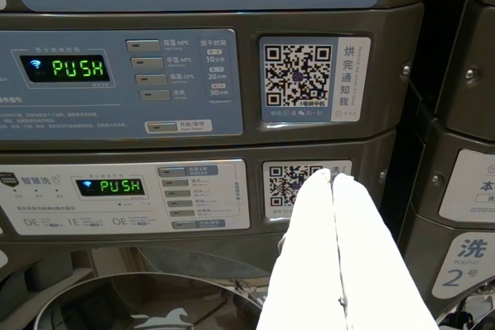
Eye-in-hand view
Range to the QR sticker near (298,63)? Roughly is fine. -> 36 centimeters.
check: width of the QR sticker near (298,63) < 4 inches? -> Yes.
